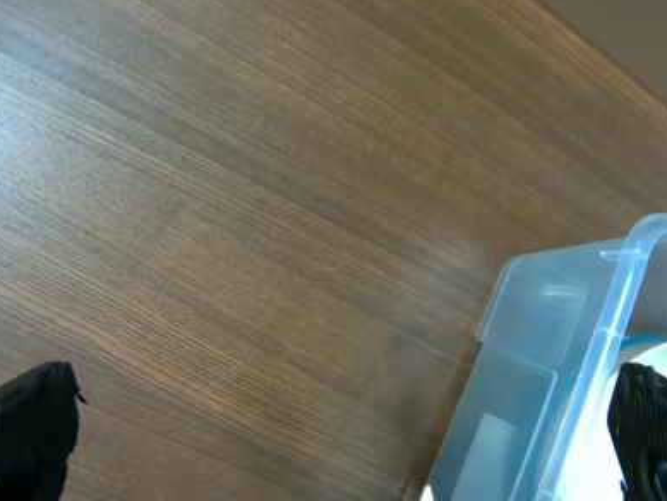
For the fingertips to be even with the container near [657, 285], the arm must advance 21.0cm.
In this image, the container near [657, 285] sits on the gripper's right.
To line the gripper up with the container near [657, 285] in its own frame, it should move 19.0cm right and 12.8cm down.
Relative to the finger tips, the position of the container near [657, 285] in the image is higher.
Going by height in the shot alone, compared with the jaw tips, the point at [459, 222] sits higher.
